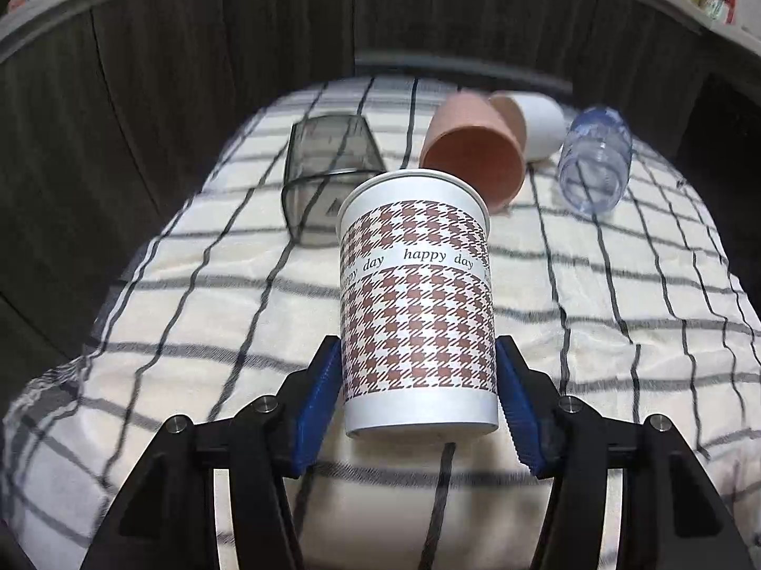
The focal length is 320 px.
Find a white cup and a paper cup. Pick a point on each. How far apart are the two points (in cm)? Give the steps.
White cup: pixel (536, 114), depth ≈ 25.1 cm
Paper cup: pixel (419, 373), depth ≈ 8.9 cm
Gap in the image plane ≈ 19.2 cm
Depth gap = 25.1 − 8.9 = 16.2 cm
Straight-line distance = √(gap in the image plane² + depth gap²) = √(19.2² + 16.2²) = 25.1 cm
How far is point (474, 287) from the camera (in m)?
0.111
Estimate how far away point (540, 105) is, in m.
0.257
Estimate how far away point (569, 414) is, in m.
0.072
